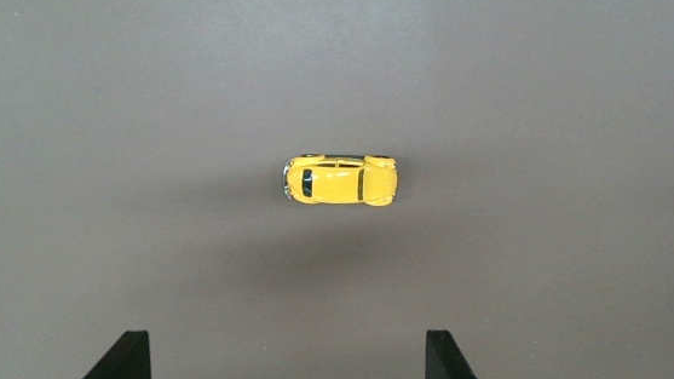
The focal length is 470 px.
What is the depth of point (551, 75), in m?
0.451
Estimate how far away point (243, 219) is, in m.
0.473
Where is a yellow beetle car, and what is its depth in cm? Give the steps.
Pixel: (316, 178)
Endpoints: (283, 178), (396, 180)
Span in the image = √((396 - 283)² + (180 - 178)²) = 113 px
Real span ≈ 10.7 cm
Distance from the camera = focal length · real span / span in the image = 470 · 10.7 / 113 = 44.5 cm
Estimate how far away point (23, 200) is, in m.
0.467
